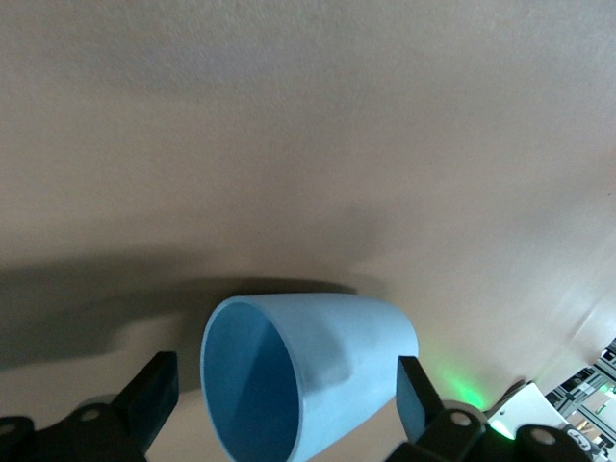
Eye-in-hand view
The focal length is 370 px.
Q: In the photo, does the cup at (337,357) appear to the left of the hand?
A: no
